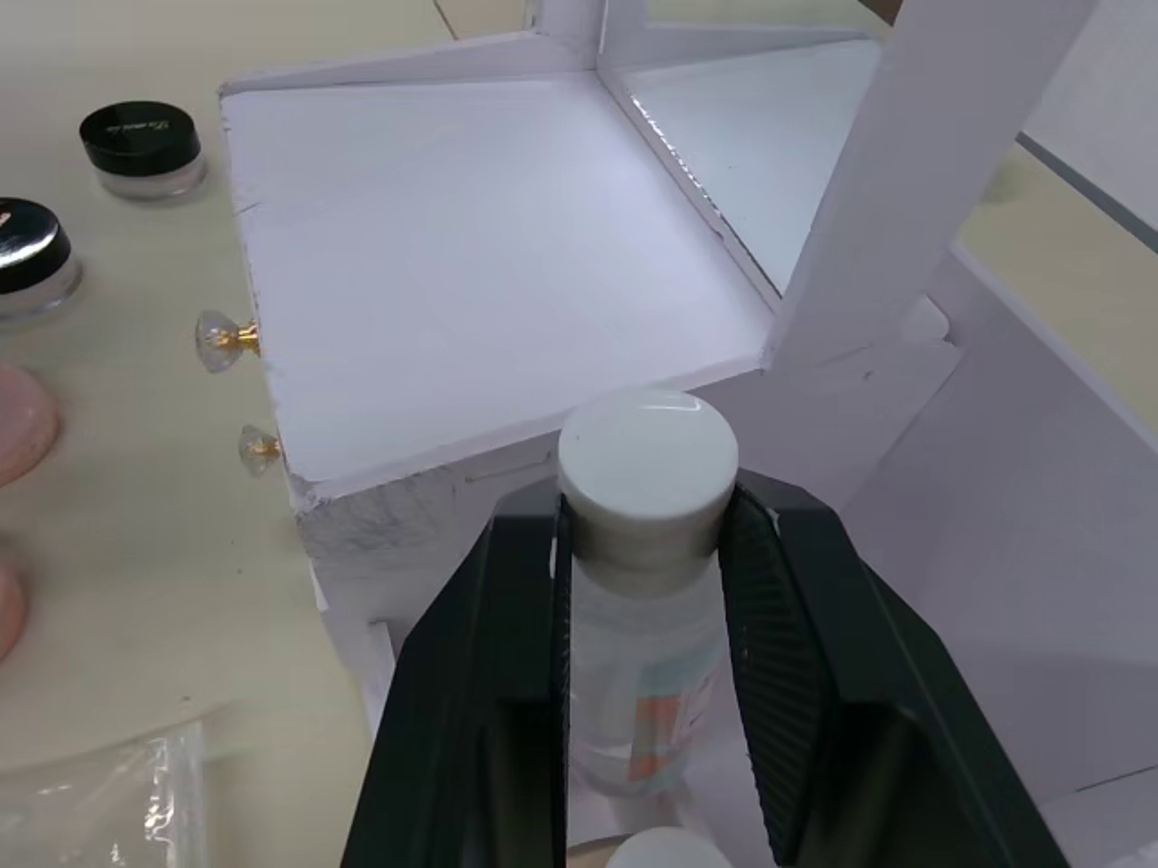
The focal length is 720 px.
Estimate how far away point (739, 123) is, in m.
0.221
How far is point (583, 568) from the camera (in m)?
0.098
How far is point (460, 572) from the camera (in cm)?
7.4
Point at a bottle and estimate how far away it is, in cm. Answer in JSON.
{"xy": [648, 456], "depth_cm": 9.3}
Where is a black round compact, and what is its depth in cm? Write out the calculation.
Position in the image: (38, 263)
Edges: (40, 205), (40, 311)
Apparent size = 311 - 205 = 106 px
True size ~ 4.6 cm
Distance from the camera = focal length * true size / apparent size = 720 * 4.6 / 106 = 31.2 cm
